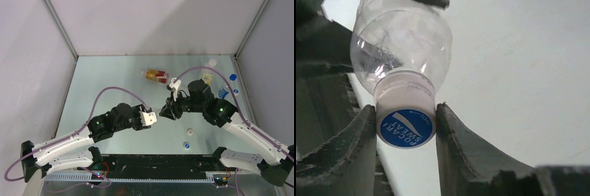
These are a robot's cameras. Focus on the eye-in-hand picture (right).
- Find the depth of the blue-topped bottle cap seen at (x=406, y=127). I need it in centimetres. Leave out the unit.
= 13.3
